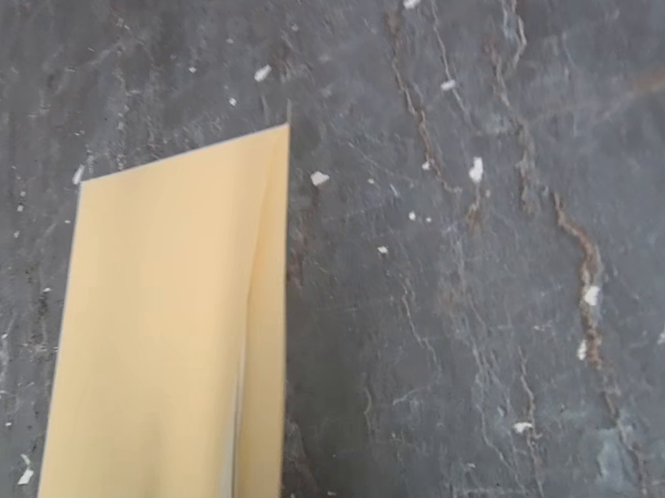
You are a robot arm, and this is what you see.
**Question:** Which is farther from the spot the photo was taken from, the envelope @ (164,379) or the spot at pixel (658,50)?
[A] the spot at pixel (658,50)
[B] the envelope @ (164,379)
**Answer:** [B] the envelope @ (164,379)

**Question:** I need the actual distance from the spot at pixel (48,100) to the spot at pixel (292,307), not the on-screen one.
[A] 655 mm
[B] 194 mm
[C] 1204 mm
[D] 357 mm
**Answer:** [B] 194 mm

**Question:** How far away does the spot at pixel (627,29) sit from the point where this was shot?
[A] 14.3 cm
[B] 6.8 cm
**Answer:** [A] 14.3 cm

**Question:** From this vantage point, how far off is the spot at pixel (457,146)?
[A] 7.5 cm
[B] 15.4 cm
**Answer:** [B] 15.4 cm

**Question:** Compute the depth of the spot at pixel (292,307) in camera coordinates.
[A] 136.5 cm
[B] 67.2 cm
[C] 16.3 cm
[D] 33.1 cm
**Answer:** [C] 16.3 cm

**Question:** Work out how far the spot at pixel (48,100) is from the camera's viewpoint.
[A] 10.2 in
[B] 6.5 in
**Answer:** [A] 10.2 in

